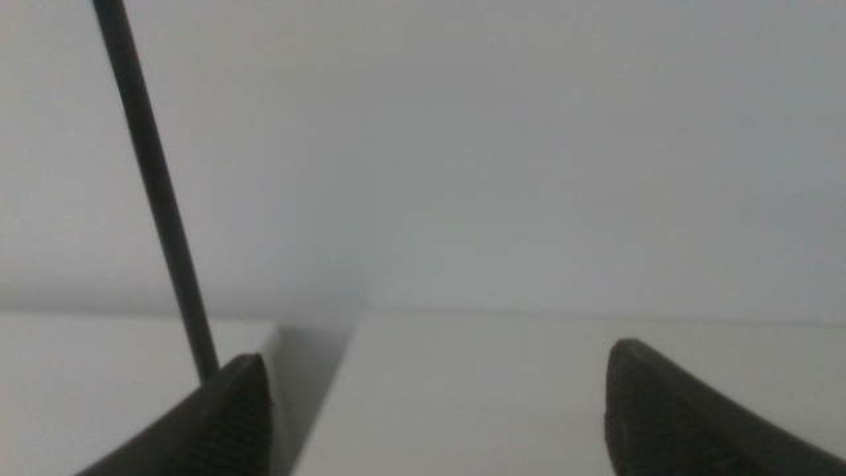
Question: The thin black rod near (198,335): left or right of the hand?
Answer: left

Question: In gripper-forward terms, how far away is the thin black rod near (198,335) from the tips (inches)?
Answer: 12.8in

